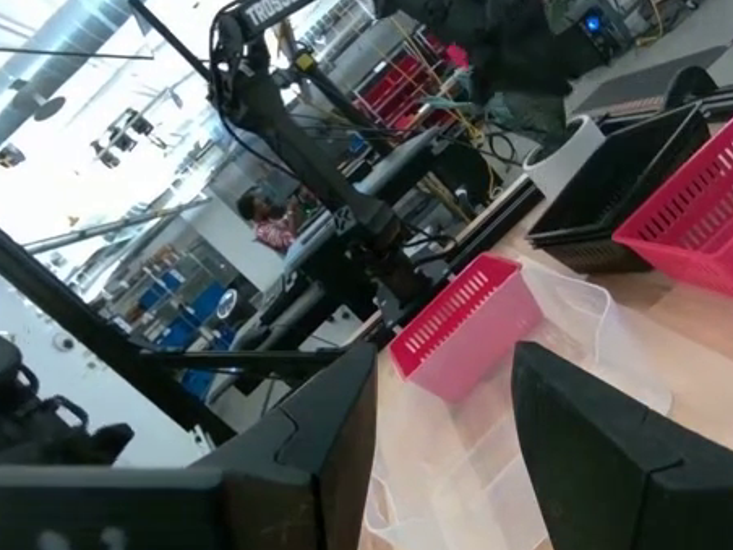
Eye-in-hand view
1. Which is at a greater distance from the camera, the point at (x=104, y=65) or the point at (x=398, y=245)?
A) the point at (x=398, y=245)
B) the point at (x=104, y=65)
B
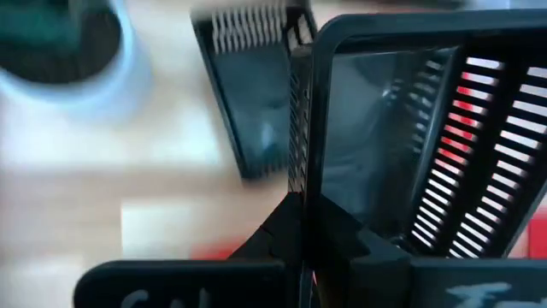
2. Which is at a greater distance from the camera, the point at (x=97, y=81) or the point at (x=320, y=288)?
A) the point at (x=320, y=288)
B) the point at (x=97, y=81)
B
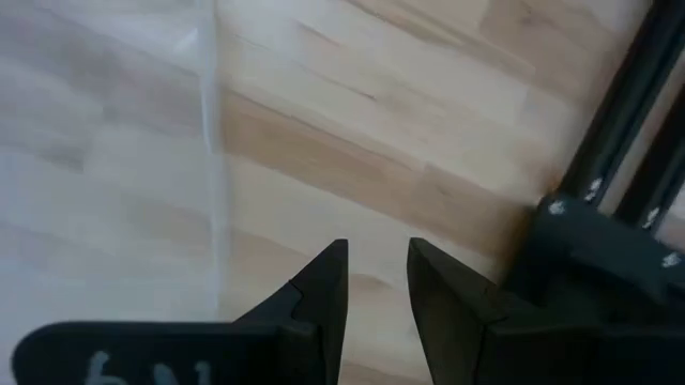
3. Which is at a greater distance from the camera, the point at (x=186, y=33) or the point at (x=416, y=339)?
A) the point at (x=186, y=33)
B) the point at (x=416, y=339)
B
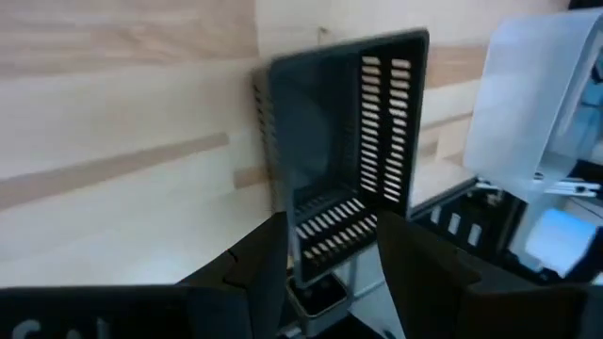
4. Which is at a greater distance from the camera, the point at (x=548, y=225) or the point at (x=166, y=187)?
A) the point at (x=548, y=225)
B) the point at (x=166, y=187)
A
